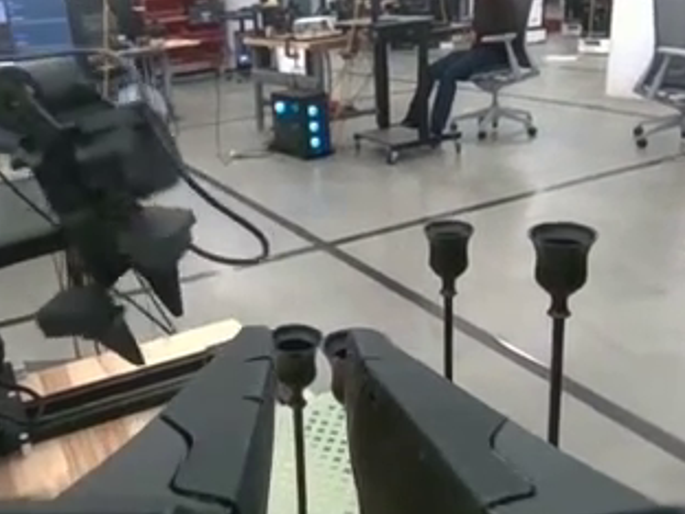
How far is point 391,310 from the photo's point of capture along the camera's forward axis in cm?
302.9

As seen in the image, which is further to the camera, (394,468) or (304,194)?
(304,194)

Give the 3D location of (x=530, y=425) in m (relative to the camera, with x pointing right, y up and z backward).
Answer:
(0.575, -0.526, -2.358)

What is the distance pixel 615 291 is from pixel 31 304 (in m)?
2.577

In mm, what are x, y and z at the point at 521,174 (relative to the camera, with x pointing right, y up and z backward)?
(1115, 530, -4743)

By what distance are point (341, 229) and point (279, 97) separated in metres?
1.715

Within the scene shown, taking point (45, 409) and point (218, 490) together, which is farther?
point (45, 409)

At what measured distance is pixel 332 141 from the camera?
5451 millimetres

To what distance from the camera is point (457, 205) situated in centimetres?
422.5

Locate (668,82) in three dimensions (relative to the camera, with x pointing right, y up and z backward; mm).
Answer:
(2230, 1218, -5267)

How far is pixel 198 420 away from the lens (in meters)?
0.073

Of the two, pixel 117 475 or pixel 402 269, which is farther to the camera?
pixel 402 269

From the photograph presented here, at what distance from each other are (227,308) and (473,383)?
108.5 centimetres

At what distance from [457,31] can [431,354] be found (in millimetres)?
2900

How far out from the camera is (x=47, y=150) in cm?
56.2

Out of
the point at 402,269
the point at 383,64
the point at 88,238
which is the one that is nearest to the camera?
the point at 88,238

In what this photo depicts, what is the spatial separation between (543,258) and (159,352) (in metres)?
0.744

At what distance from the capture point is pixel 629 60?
570.7 centimetres

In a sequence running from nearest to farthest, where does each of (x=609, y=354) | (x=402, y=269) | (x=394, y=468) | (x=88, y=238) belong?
(x=394, y=468)
(x=88, y=238)
(x=609, y=354)
(x=402, y=269)

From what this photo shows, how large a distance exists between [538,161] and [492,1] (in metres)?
1.101

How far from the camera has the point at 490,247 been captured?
366.9cm

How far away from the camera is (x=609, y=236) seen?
381.8 cm

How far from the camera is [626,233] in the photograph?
381.5 centimetres
